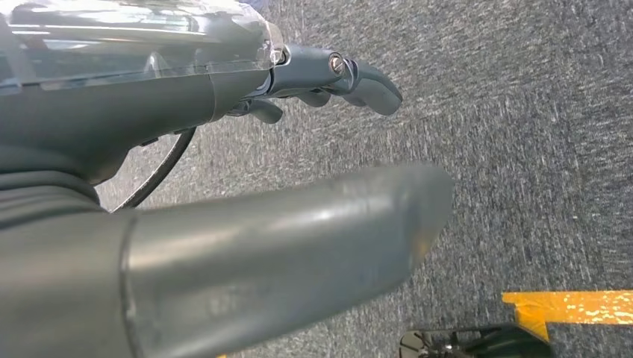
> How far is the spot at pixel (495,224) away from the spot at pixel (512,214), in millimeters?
32 millimeters
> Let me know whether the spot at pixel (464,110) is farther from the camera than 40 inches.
nope
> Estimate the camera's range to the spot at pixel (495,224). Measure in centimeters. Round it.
56 centimeters
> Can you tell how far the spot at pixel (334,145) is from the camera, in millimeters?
771 millimeters
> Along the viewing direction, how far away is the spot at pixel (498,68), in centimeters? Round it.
59 centimeters
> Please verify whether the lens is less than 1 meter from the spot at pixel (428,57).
yep
